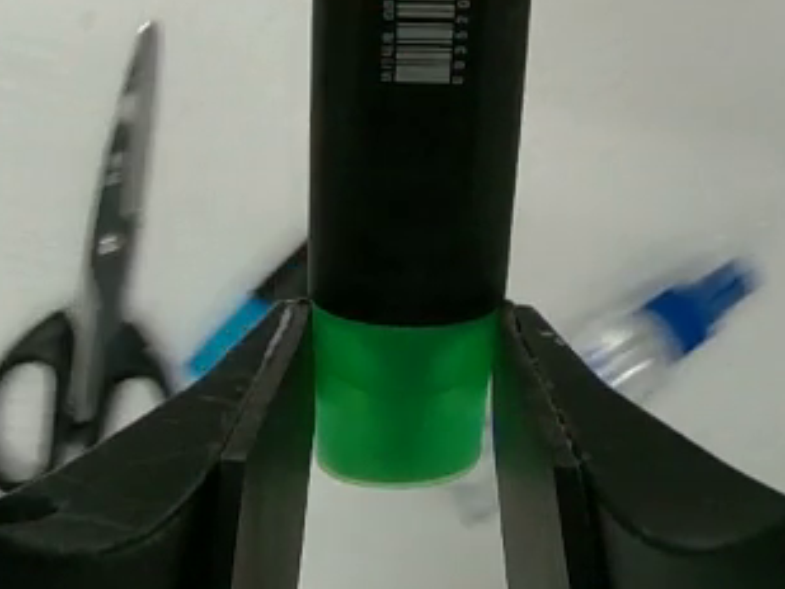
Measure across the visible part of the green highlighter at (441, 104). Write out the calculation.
Physical size: about 2.4 cm
Edges: (313, 100), (519, 108)
Size in the image = sqrt((519 - 313)^2 + (108 - 100)^2) = 206 px
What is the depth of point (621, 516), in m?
0.068
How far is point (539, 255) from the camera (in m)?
0.349
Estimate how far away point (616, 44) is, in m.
0.347
